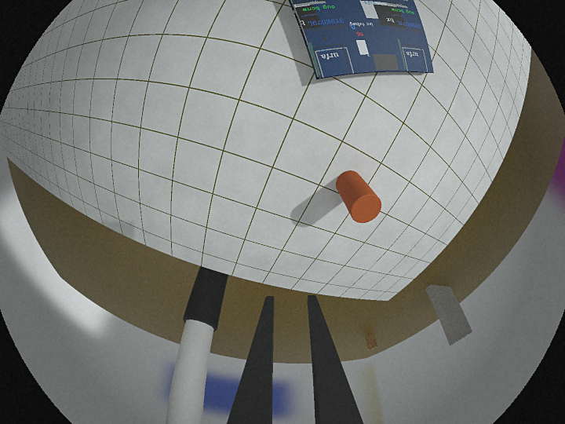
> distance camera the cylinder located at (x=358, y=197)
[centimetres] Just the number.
13.5
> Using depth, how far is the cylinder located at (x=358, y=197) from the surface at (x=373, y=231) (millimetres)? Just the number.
107
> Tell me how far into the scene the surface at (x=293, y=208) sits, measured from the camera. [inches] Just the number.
7.8
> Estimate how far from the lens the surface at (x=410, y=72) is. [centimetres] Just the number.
11.1
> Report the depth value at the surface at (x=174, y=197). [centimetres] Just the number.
18.7
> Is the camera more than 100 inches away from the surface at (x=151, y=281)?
no
